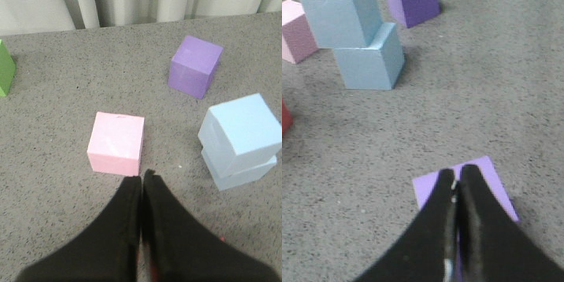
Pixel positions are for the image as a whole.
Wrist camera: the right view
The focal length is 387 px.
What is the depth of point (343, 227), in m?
0.334
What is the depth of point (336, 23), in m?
0.422
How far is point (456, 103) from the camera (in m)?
0.440
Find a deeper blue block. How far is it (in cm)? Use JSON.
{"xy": [371, 60], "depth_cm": 44.7}
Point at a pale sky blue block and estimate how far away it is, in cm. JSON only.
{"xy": [341, 9], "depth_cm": 41.0}
